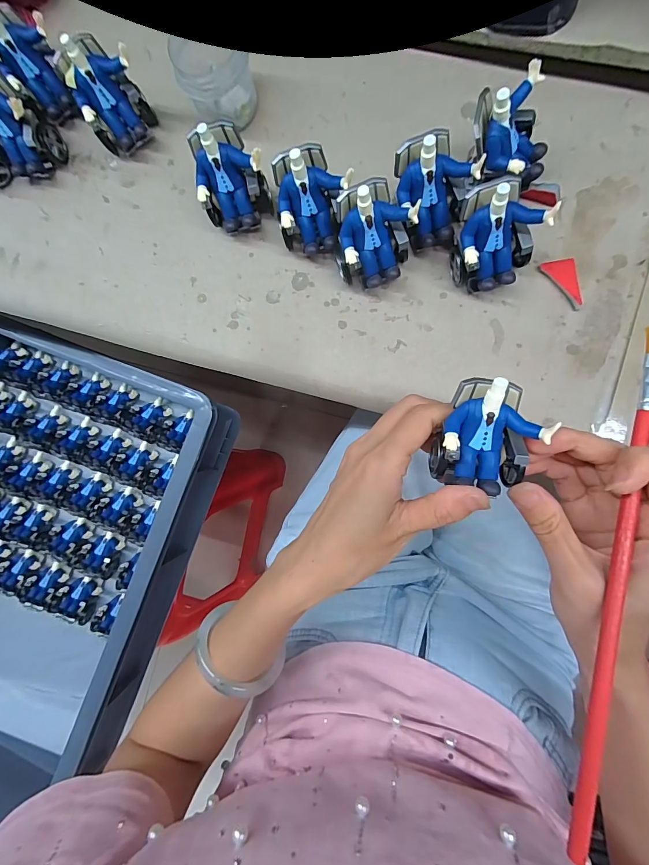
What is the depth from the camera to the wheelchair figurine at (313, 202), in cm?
25.7
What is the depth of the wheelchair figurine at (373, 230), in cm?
25.0
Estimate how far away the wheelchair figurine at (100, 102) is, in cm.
28.0
